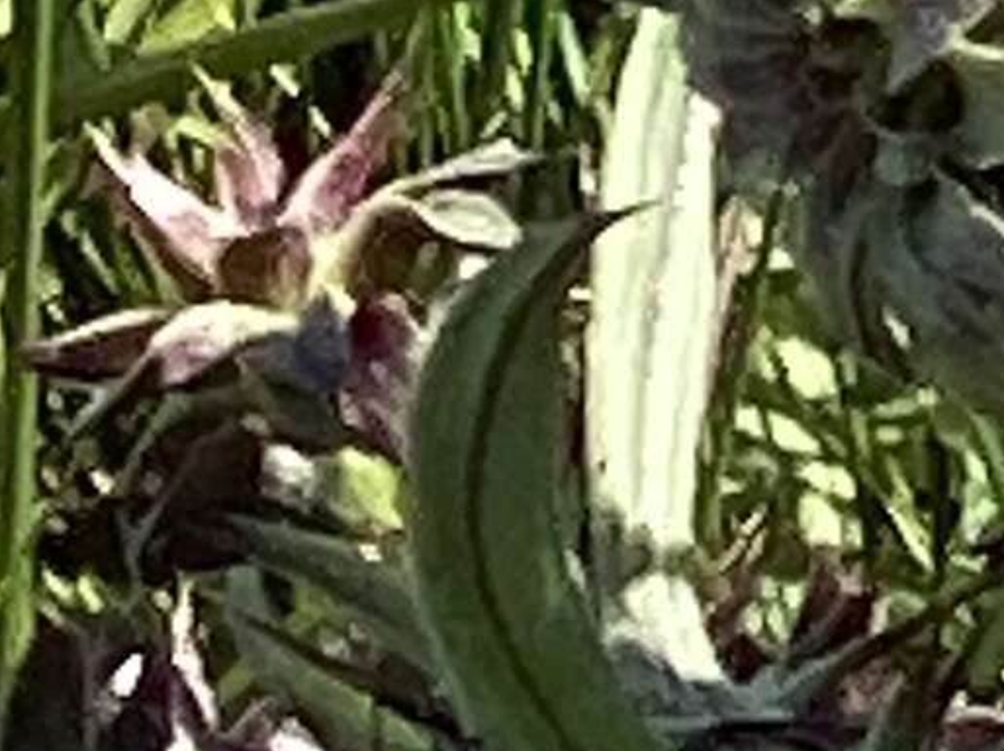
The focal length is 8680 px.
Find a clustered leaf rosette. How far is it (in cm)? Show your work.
Pixel: (288, 274)
Opposite edges: (40, 366), (513, 171)
Apparent size = √((513 - 40)² + (366 - 171)²) = 512 px
Physical size ≈ 4.4 cm
Depth = focal length × physical size / apparent size = 8680 × 4.4 / 512 = 74.6 cm
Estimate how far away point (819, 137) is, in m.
0.602
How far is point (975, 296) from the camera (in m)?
0.600
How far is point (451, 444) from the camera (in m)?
0.648
